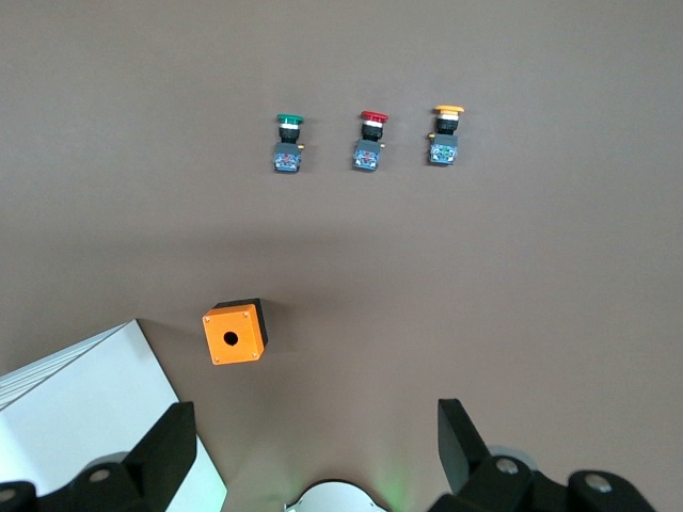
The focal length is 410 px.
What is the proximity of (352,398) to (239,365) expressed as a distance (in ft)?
0.64

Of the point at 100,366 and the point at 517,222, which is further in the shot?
the point at 517,222

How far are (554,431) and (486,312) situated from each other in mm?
244

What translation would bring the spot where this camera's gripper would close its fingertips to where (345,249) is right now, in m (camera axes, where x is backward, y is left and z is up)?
(-0.467, -0.013, 0.073)

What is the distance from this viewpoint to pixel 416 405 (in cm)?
68.1

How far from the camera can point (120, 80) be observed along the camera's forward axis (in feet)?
1.95

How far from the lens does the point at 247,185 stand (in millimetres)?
617

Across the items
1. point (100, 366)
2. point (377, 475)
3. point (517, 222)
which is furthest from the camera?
point (377, 475)

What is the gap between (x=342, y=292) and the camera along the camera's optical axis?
2.118 feet

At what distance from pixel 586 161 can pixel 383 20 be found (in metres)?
0.35

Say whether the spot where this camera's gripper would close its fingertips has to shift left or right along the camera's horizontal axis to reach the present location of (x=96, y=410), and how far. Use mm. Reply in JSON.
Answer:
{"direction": "left", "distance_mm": 301}

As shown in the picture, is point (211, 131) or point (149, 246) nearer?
point (211, 131)

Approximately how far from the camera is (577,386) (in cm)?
65.9

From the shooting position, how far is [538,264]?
0.62 m

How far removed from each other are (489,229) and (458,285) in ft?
0.31

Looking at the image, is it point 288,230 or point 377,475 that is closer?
point 288,230

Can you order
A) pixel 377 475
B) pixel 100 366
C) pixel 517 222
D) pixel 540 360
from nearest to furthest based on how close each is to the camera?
pixel 100 366, pixel 517 222, pixel 540 360, pixel 377 475

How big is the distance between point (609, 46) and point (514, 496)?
0.65 meters

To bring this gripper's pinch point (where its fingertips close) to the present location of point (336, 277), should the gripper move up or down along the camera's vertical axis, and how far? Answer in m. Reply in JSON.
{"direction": "up", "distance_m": 0.028}

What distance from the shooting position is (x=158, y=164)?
0.62 m

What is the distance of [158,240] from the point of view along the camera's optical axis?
64.2 centimetres

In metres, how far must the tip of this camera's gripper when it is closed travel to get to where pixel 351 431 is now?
0.58

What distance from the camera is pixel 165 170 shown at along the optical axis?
24.34 inches

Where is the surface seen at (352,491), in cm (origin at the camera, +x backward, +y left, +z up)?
(-70.4, -1.5, -40.1)

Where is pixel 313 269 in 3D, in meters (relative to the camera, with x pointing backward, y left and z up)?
(-0.640, 0.047, -0.018)

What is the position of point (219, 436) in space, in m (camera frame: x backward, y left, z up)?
(-0.713, 0.216, -0.311)

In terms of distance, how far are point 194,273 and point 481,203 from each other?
0.45 meters
